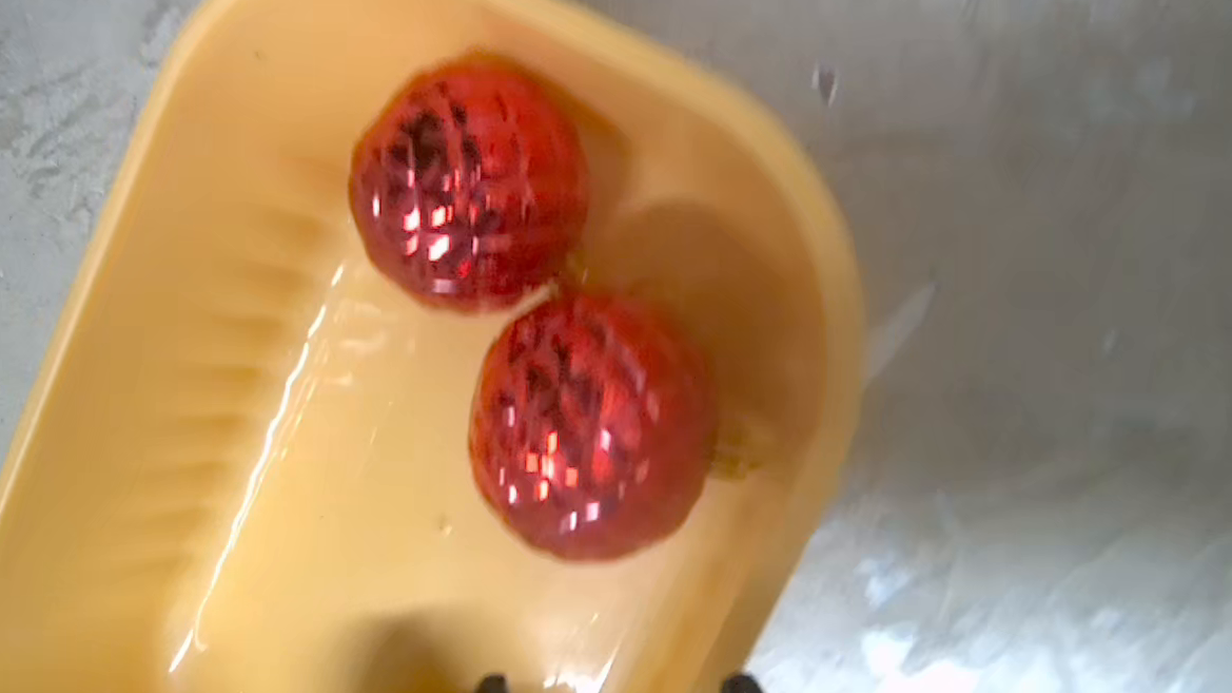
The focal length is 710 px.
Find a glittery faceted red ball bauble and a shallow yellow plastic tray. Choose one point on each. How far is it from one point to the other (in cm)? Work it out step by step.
Glittery faceted red ball bauble: at (465, 166), depth ~ 15.0 cm
Shallow yellow plastic tray: at (248, 561), depth ~ 22.3 cm
Gap across the image ~ 13.1 cm
Depth gap = 22.3 - 15.0 = 7.3 cm
Straight-line distance = sqrt(gap across the image**2 + depth gap**2) = sqrt(13.1**2 + 7.3**2) = 15.0 cm
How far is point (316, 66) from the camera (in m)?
0.174
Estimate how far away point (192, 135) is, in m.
0.166
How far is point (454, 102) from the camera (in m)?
0.153
